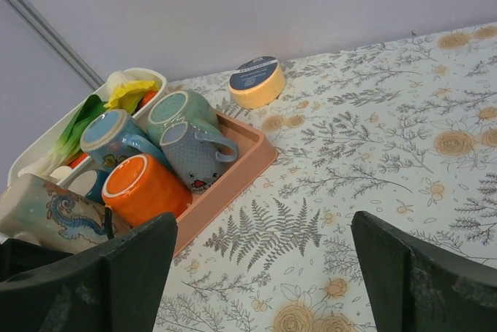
State the lateral offset of the orange mug near (145, 192) with respect to the gripper tips.
[A] right 149 millimeters
[B] left 149 millimeters
B
How distant is the pink tray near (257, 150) from the gripper fingertips?
[A] 487 millimeters
[B] 811 millimeters
[C] 292 millimeters
C
Check whether the base-up blue-patterned mug near (199, 163) lies right of the TCP.
[A] Yes
[B] No
B
Is the gap between the fingertips and the blue mug near (87, 185) smaller than 700 millimeters?
[A] Yes
[B] No
A
What is the projected distance from the fingertips to the orange mug near (145, 192) along the approach direction?
[A] 158 millimeters
[B] 320 millimeters
[C] 649 millimeters
A
